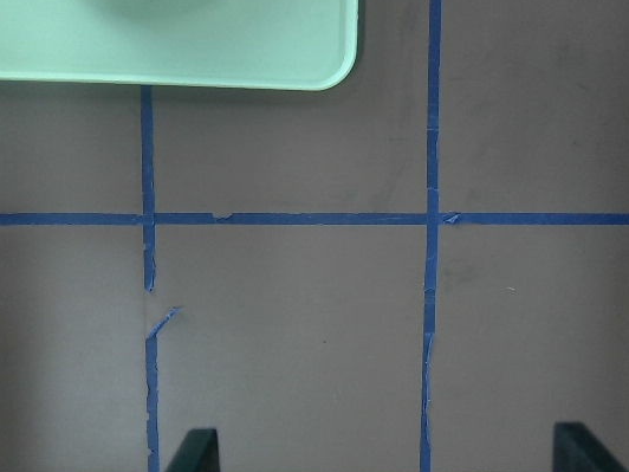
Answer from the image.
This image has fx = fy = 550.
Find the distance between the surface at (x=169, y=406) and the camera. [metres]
0.488

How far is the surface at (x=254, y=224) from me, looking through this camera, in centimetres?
47.5

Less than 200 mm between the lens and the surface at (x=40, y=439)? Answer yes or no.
No.

